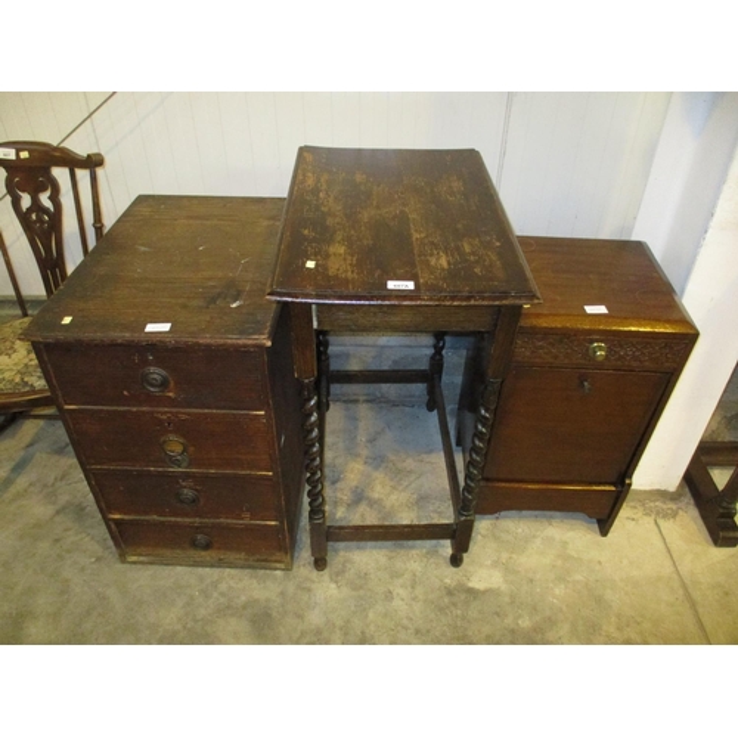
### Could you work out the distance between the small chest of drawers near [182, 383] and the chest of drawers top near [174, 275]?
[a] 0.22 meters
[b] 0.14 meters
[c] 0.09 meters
[a]

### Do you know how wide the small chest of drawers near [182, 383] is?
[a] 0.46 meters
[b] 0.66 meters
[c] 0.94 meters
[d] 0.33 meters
[a]

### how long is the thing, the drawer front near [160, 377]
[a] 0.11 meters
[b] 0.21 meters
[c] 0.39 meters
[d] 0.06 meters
[c]

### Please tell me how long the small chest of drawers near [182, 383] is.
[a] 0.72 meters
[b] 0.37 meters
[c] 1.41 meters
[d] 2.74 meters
[a]

